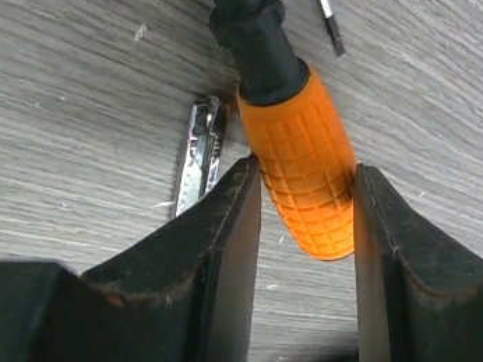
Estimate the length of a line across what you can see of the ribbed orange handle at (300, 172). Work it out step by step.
Real size: about 2.5 cm
Edges: (266, 187), (353, 151)
Size in pixels = sqrt((353 - 266)^2 + (187 - 151)^2) = 94 px
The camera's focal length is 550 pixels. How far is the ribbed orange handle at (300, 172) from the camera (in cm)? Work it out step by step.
Distance = focal length * real size / size in pixels = 550 * 2.5 / 94 = 14.6 cm
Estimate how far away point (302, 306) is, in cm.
21.9
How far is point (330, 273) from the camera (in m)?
0.21
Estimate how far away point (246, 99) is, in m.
0.13
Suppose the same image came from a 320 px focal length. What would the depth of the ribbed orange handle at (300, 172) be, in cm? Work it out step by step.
Distance = focal length * real size / size in pixels = 320 * 2.5 / 94 = 8.5 cm
